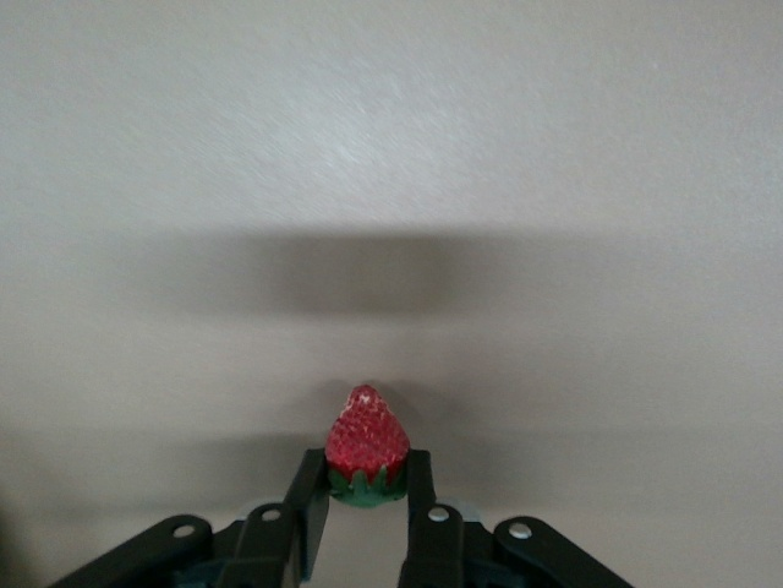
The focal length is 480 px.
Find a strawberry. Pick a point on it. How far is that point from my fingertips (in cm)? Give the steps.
Where the fingertips would meet: pixel (365, 478), depth ≈ 16.4 cm
Strawberry: pixel (368, 444), depth ≈ 14.2 cm
Ahead = object depth − fingertip depth = 14.2 − 16.4 = -2.2 cm
Right of the fingertips ≈ 0.2 cm
Down from the fingertips ≈ -1.9 cm
Distance = √(ahead² + right² + down²) = √((-2.2)² + 0.2² + (-1.9)²) = 2.9 cm
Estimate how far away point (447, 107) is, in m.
0.15
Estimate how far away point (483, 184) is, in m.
0.15
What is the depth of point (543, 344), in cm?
16.3
